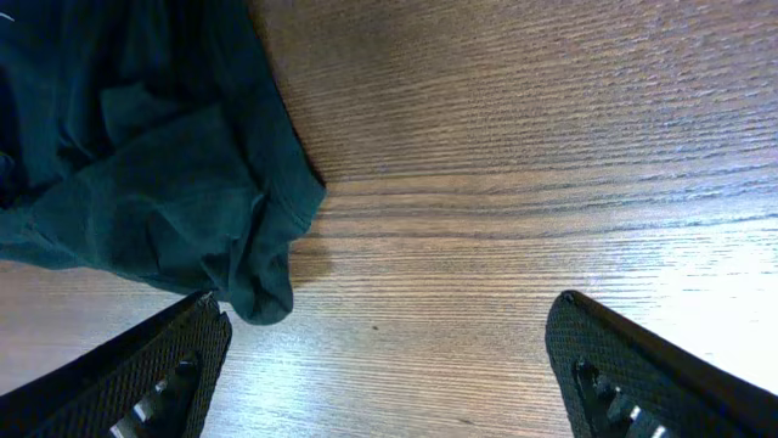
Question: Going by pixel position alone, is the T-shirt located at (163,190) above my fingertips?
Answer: Yes.

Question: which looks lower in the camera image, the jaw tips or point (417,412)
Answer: Point (417,412).

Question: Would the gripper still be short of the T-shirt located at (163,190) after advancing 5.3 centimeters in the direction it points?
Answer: Yes.

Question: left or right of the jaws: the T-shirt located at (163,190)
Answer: Left.

